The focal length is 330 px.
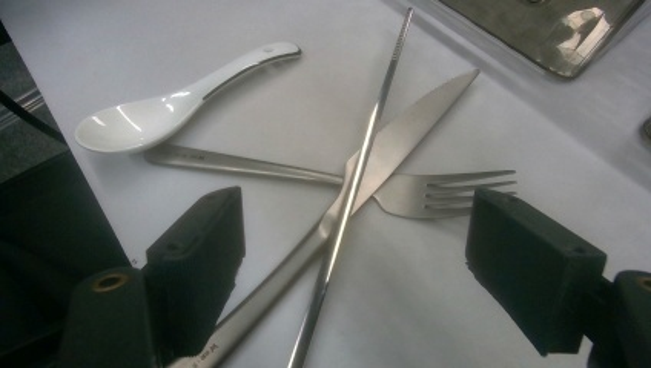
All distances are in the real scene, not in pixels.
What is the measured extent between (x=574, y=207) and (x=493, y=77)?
85 millimetres

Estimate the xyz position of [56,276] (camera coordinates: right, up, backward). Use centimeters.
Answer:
(-18.5, -6.4, -22.8)

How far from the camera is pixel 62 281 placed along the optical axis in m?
0.23

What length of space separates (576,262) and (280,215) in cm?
12.8

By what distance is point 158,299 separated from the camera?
0.211 ft

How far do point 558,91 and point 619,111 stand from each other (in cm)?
3.1

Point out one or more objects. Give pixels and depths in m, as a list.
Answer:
- white spoon (154, 108): 0.192 m
- fork (446, 190): 0.165 m
- knife (415, 121): 0.183 m

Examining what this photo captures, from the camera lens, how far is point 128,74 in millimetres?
220

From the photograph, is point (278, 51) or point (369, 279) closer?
point (369, 279)

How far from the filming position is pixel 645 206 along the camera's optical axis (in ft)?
0.52

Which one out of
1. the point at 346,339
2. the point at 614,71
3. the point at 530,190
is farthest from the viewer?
the point at 614,71

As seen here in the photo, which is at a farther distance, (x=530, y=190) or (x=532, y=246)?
(x=530, y=190)

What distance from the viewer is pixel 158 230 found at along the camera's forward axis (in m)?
0.17

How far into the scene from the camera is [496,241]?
0.284ft

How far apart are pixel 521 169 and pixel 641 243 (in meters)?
0.06

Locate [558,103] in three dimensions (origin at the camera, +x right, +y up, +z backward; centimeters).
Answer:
(13.0, 4.5, -18.5)

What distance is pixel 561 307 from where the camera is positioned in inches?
2.65

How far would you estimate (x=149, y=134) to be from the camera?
181 mm
